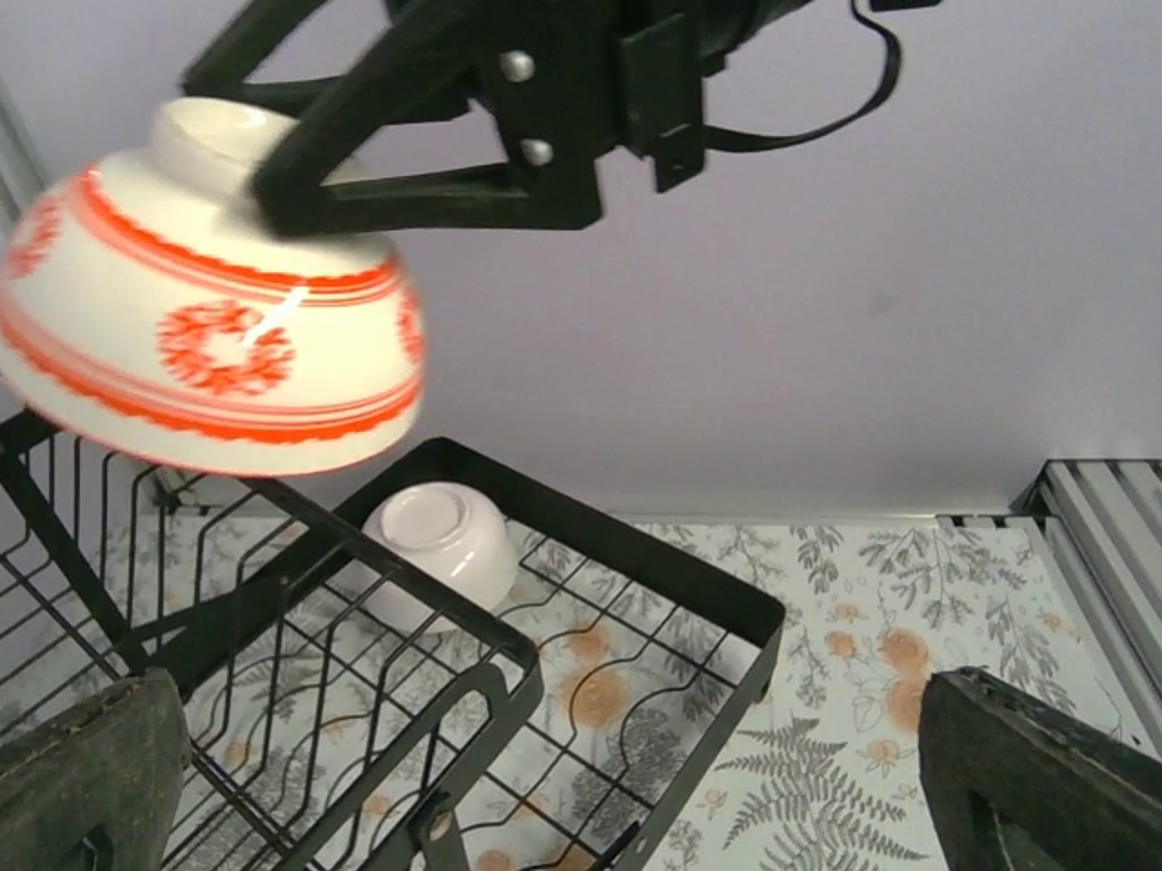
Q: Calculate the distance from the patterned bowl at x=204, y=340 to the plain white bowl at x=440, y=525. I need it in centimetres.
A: 34.8
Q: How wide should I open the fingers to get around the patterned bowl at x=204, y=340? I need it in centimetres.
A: 6.9
